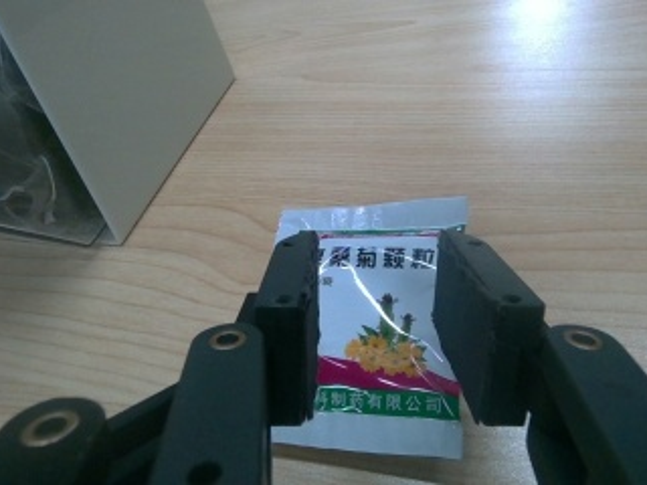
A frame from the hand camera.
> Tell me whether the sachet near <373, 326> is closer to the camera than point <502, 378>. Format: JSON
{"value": false}
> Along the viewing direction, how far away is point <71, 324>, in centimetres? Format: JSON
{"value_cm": 17.2}
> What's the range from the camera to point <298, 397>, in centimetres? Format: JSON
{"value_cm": 7.8}
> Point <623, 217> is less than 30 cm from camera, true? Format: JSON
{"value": true}
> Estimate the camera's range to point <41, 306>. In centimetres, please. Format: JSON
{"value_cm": 18.2}
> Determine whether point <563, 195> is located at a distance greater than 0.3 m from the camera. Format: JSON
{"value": false}
